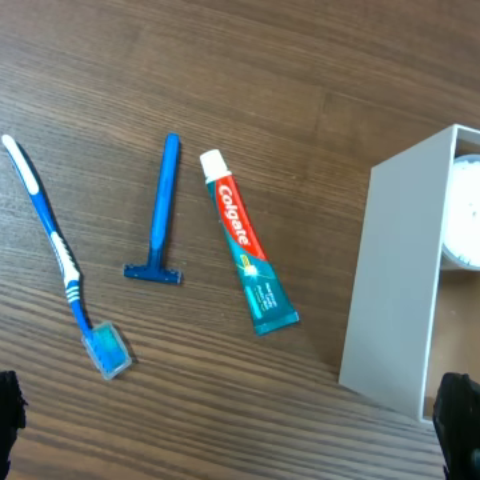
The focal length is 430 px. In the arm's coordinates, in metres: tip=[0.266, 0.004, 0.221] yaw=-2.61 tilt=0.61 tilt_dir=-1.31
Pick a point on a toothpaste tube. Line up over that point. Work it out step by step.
Toothpaste tube: pixel (272, 311)
Where the gripper would land: (169, 326)
Gap right in the image ≈ 0.076 m
Gap up in the image ≈ 0.011 m
Image right, in the arm's axes = (cos(yaw), sin(yaw)) = (cos(-2.61), sin(-2.61)) = (-0.862, -0.507)
Image up, in the arm's axes = (-sin(yaw), cos(yaw)) = (0.507, -0.862)
Move = gap right × image right + gap up × image up = 0.076 × (-0.862, -0.507) + 0.011 × (0.507, -0.862) = (-0.060, -0.048) m
Target = tip + move = (0.266, 0.004) + (-0.060, -0.048) = (0.206, -0.044) m
Distance to move = √((-0.060)² + (-0.048)²) = 0.077 m
Lined up to begin with (within 0.02 m)? 0.077 ≥ 0.02, so no
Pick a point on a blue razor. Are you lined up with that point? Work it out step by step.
Blue razor: pixel (151, 272)
Where the gripper would land: (169, 326)
Gap right in the image ≈ -0.014 m
Gap up in the image ≈ 0.039 m
Image right, in the arm's axes = (cos(yaw), sin(yaw)) = (cos(-2.61), sin(-2.61)) = (-0.862, -0.507)
Image up, in the arm's axes = (-sin(yaw), cos(yaw)) = (0.507, -0.862)
Move = gap right × image right + gap up × image up = -0.014 × (-0.862, -0.507) + 0.039 × (0.507, -0.862) = (0.032, -0.027) m
Target = tip + move = (0.266, 0.004) + (0.032, -0.027) = (0.298, -0.023) m
Distance to move = √(0.032² + (-0.027)²) = 0.042 m
Lined up (within 0.02 m)? 0.042 ≥ 0.02, so no
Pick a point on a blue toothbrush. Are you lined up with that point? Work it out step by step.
Blue toothbrush: pixel (100, 338)
Where the gripper would land: (169, 326)
Gap right in the image ≈ -0.048 m
Gap up in the image ≈ -0.007 m
Image right, in the arm's axes = (cos(yaw), sin(yaw)) = (cos(-2.61), sin(-2.61)) = (-0.862, -0.507)
Image up, in the arm's axes = (-sin(yaw), cos(yaw)) = (0.507, -0.862)
Move = gap right × image right + gap up × image up = -0.048 × (-0.862, -0.507) + (-0.007) × (0.507, -0.862) = (0.038, 0.030) m
Target = tip + move = (0.266, 0.004) + (0.038, 0.030) = (0.304, 0.034) m
Distance to move = √(0.038² + 0.030²) = 0.048 m
Lined up (within 0.02 m)? 0.048 ≥ 0.02, so no
